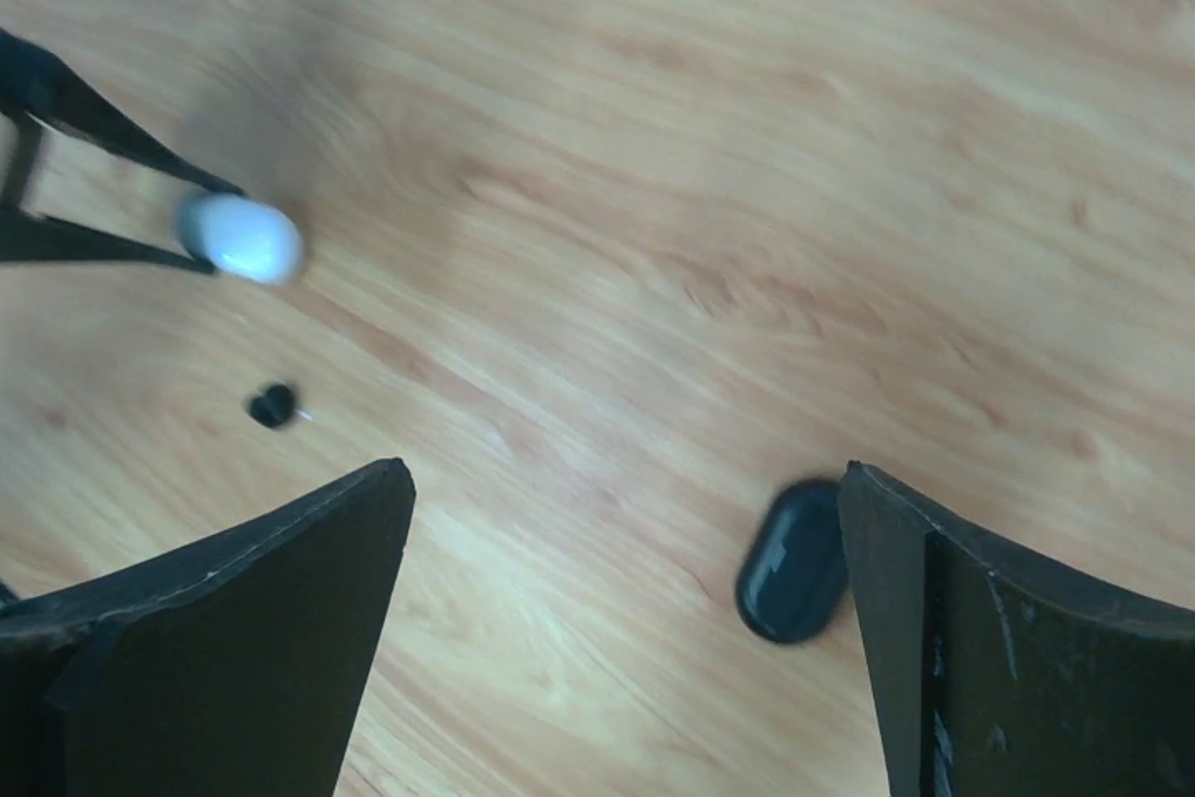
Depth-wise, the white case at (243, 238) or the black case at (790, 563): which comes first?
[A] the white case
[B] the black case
B
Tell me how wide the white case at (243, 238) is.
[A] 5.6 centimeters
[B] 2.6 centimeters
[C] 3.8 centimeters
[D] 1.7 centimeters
C
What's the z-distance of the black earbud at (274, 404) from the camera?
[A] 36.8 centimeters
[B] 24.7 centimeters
A
